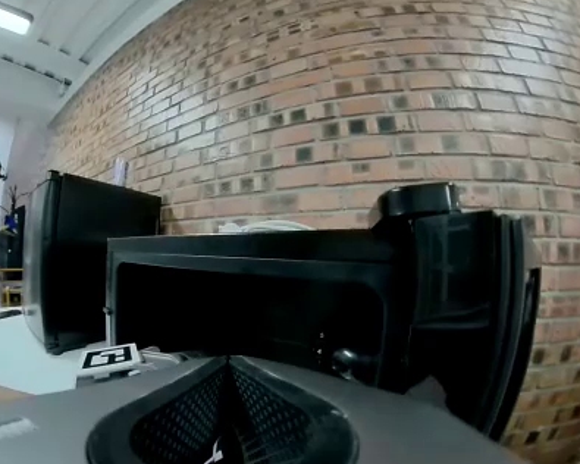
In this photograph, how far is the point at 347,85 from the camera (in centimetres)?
55.7

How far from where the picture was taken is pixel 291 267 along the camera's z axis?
15.0 cm

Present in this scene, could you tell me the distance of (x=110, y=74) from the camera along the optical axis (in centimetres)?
99.0

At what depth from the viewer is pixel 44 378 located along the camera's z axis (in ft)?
0.694

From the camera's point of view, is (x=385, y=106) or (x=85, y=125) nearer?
(x=385, y=106)

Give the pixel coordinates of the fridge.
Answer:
[238, 306]

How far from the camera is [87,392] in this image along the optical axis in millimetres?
43

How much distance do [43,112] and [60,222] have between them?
2647 millimetres

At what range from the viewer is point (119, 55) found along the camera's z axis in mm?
990

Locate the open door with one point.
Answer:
(467, 306)

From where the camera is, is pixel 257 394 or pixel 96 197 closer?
pixel 257 394

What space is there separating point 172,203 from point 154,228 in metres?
0.108

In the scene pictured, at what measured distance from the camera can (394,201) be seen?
0.335ft

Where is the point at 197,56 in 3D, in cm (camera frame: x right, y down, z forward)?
(-32.9, -73.4, 73.2)

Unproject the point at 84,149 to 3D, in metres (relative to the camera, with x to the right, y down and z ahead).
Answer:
(-1.254, -0.576, 0.980)

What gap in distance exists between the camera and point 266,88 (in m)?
0.623

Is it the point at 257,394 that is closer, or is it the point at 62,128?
the point at 257,394

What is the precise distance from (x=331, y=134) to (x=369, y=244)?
0.495 meters

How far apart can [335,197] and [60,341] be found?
2.553 feet
